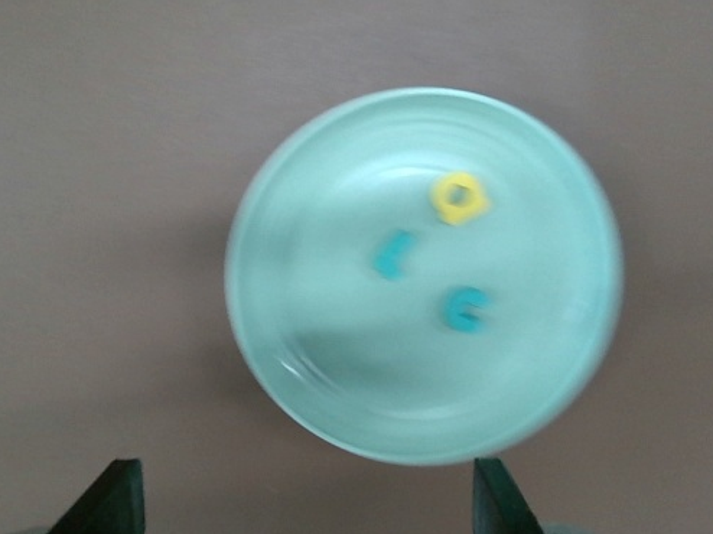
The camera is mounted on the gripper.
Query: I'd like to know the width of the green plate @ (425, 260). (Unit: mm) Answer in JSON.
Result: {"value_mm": 201}
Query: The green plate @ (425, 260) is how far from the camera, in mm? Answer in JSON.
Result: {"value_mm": 300}
